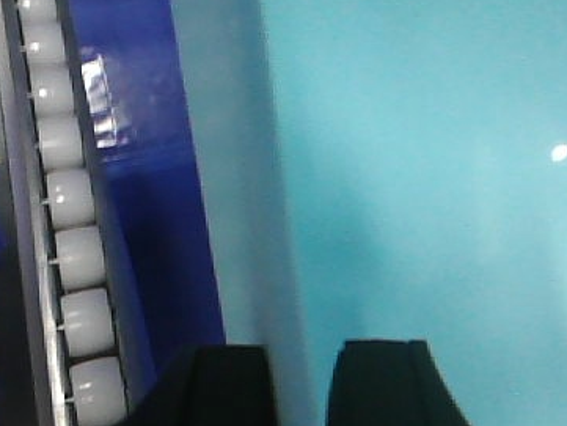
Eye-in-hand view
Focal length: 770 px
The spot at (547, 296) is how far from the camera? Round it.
22 cm.

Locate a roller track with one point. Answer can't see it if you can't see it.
(63, 238)

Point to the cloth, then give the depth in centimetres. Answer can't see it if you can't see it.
can't see it

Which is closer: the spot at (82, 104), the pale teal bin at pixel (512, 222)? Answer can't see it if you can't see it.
The pale teal bin at pixel (512, 222).

